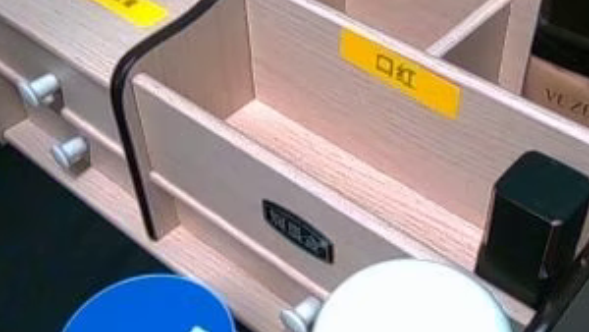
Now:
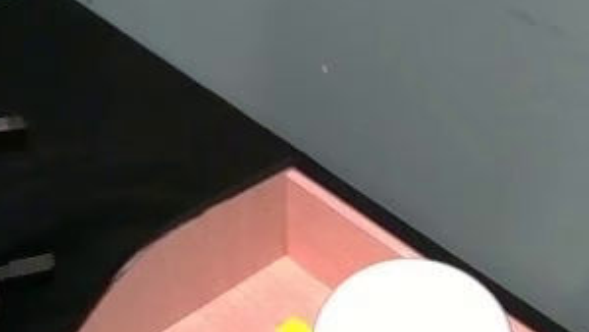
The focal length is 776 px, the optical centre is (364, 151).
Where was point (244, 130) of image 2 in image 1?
out of view
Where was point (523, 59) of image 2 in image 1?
out of view
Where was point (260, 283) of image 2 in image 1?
out of view
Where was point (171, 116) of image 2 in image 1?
out of view
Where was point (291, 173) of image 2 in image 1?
out of view
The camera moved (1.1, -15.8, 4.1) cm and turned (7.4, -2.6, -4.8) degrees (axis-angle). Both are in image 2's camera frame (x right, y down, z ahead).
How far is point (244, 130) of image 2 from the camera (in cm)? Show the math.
Match in image 1: out of view, so can't triangulate
Depth by eye ≈ 62.5 cm
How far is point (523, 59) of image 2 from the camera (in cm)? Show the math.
Match in image 1: out of view, so can't triangulate
Depth by eye ≈ 42.6 cm
